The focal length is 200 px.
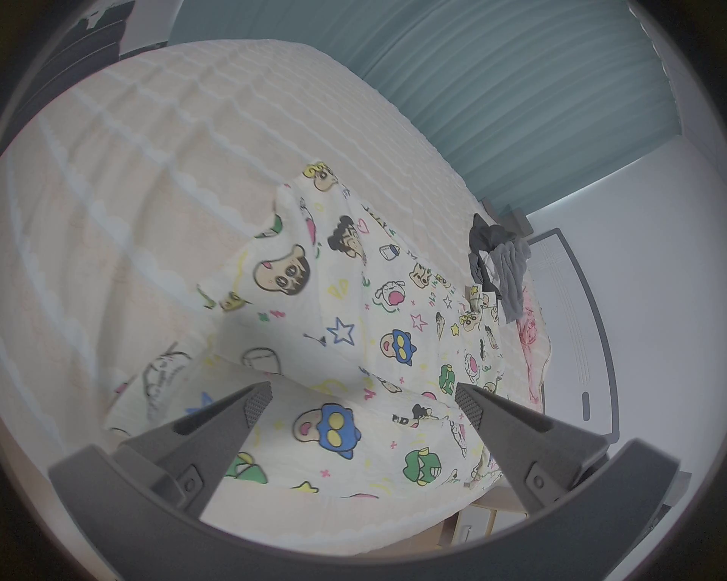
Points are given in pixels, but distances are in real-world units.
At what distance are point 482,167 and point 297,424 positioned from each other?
1.75 m

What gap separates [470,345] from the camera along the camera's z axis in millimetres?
336

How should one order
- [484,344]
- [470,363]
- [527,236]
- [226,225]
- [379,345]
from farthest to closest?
1. [527,236]
2. [484,344]
3. [470,363]
4. [379,345]
5. [226,225]

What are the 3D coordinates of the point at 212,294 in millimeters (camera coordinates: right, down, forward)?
(-108, 3, 120)

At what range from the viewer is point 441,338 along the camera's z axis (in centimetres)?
28.6

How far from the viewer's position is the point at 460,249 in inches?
19.14

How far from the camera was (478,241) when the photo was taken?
58.3 centimetres

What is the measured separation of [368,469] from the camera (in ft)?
0.42

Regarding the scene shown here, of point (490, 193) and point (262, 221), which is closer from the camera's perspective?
point (262, 221)

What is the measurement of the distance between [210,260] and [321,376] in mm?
123

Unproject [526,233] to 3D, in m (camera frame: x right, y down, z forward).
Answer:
(1.352, -0.470, 1.299)

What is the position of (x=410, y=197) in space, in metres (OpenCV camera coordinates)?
(0.103, -0.202, 0.395)

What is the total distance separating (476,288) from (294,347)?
39.3 cm

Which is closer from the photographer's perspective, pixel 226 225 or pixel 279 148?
pixel 226 225

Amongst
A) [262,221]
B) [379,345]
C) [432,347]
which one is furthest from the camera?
[432,347]

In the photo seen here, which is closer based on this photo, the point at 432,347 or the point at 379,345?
the point at 379,345

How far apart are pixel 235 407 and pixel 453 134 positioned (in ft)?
5.27

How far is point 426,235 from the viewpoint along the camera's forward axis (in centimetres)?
37.0

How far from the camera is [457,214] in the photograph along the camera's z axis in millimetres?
599

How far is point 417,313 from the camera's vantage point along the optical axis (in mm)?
268

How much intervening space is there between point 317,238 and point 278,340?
11.5cm

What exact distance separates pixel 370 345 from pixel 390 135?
0.61m

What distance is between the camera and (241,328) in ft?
0.35
